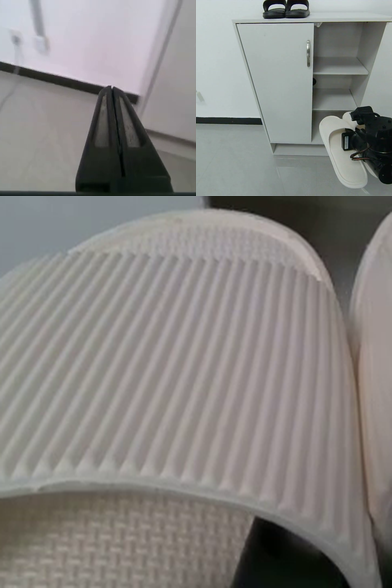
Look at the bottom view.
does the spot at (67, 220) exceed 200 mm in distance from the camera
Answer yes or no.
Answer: Yes.
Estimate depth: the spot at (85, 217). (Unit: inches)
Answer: 15 in.
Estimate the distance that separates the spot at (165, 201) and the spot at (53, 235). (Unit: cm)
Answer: 10 cm.
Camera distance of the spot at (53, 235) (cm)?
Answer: 42 cm.
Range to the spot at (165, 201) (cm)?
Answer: 35 cm.
